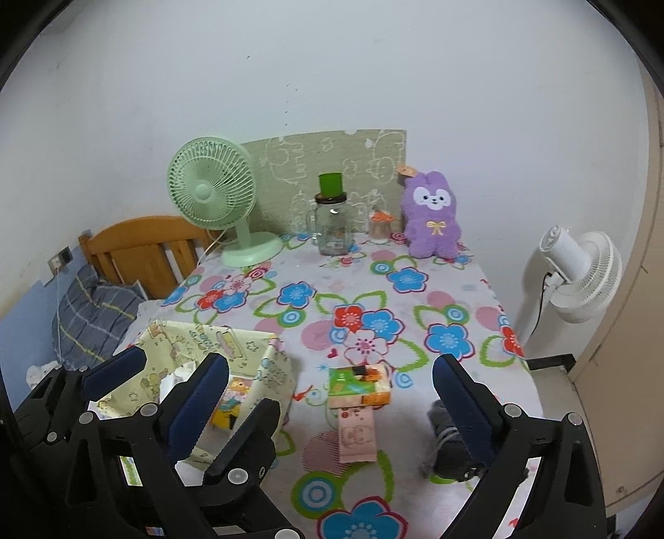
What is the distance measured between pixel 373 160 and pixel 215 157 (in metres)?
0.383

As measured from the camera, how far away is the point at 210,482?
6.3 centimetres

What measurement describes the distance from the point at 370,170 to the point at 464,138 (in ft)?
0.893

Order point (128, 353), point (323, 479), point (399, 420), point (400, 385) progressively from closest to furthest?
point (128, 353) < point (323, 479) < point (399, 420) < point (400, 385)

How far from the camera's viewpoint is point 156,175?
2.207ft

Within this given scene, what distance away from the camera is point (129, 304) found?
2.609 ft

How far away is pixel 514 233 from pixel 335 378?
698mm

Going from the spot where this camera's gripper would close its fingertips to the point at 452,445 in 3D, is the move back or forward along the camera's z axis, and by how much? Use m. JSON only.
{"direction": "forward", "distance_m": 0.059}

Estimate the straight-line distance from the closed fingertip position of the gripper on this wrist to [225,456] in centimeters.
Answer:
7.4

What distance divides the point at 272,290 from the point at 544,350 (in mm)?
1262

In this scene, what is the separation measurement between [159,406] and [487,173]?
764 mm

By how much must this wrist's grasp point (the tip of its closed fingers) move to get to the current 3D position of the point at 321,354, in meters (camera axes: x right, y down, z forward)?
(-0.013, 0.065, 0.234)

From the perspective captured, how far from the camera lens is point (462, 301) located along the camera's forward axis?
42.3 cm

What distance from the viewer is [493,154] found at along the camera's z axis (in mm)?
515

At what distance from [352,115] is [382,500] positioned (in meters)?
0.723

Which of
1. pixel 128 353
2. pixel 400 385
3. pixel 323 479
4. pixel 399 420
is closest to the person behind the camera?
pixel 128 353

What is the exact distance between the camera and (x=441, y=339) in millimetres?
358

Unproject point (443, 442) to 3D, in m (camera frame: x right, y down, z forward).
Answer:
(0.112, 0.157, 0.200)

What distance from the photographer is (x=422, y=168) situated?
0.581 meters

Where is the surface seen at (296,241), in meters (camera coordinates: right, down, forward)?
(-0.090, -0.116, 0.691)

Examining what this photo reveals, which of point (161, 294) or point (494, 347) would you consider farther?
point (161, 294)

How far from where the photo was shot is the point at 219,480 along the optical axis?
6.3 cm

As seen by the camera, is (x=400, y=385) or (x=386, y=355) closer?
(x=400, y=385)

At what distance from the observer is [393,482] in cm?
20.0

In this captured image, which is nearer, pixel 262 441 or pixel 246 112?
pixel 262 441

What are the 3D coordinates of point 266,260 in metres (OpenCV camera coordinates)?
(-0.157, -0.060, 0.621)

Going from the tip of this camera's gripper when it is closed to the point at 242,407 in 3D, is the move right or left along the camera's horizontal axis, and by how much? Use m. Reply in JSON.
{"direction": "left", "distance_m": 0.077}
